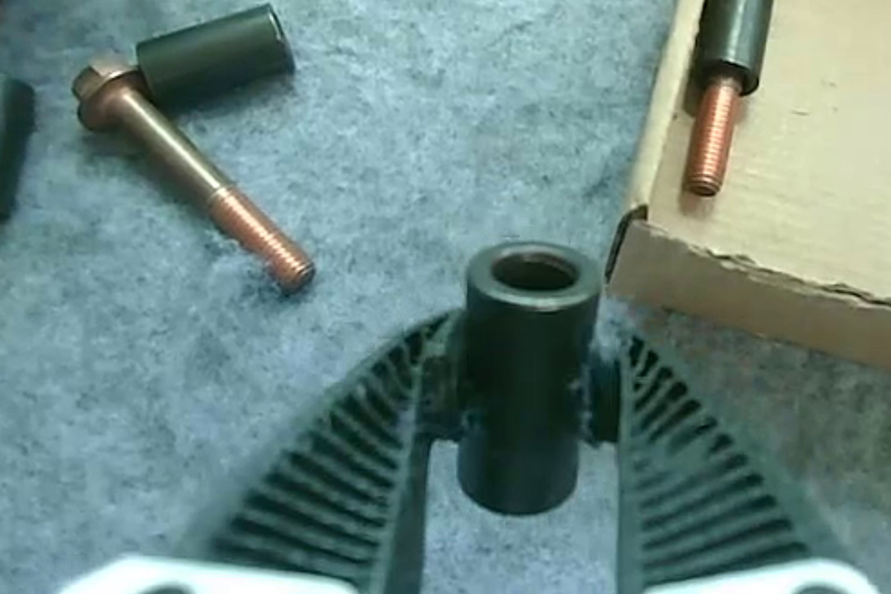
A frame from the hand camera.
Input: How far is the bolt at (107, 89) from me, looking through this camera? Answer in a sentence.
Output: The bolt at (107, 89) sits about 19.8 centimeters away.
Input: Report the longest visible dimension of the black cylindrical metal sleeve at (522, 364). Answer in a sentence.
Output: My estimate is 4.0 centimeters.
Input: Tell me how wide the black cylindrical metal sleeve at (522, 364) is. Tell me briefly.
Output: The black cylindrical metal sleeve at (522, 364): about 1.9 centimeters.
